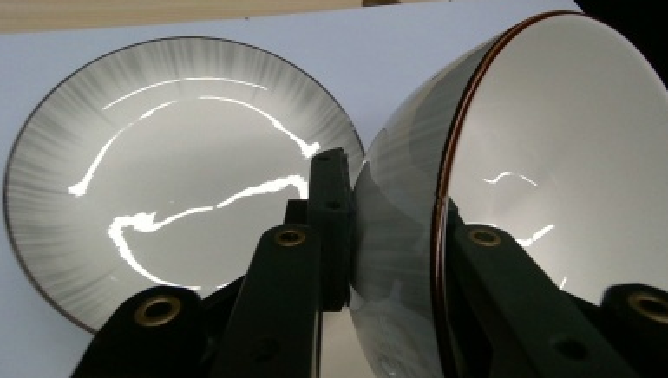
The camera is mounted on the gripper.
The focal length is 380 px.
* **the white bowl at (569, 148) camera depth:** 0.166 metres.
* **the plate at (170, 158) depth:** 0.226 metres.
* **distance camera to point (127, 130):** 0.224 metres.
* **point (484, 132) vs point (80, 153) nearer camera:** Point (484, 132).
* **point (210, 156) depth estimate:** 0.234 metres.
